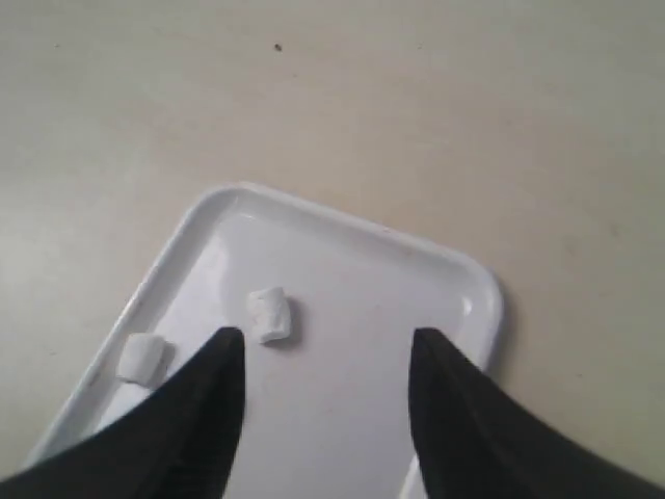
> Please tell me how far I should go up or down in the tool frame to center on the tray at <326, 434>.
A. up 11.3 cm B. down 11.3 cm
B.
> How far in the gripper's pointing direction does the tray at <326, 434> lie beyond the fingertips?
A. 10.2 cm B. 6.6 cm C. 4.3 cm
A.
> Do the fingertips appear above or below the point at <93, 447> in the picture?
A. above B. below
A.
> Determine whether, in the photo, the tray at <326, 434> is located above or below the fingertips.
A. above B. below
B.
